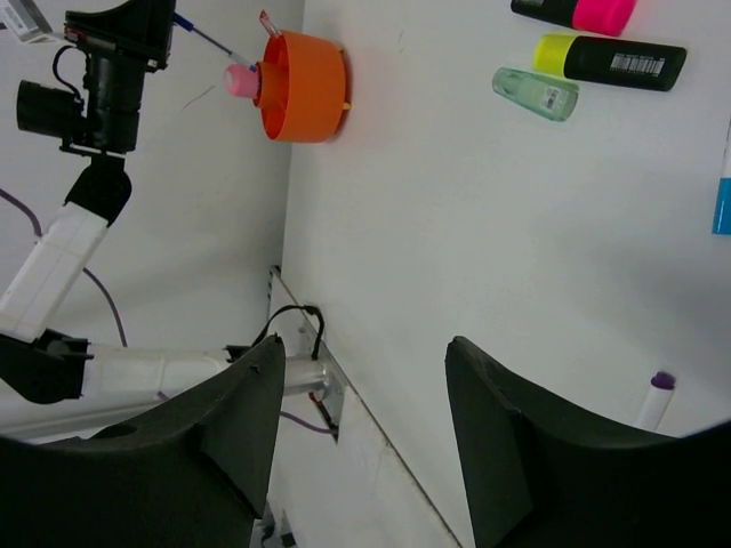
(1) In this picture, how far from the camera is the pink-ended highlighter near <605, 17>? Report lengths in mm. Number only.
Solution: 284
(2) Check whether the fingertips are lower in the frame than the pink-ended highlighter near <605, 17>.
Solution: yes
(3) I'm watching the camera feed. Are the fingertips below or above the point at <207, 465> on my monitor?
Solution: above
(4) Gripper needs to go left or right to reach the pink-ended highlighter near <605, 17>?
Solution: right
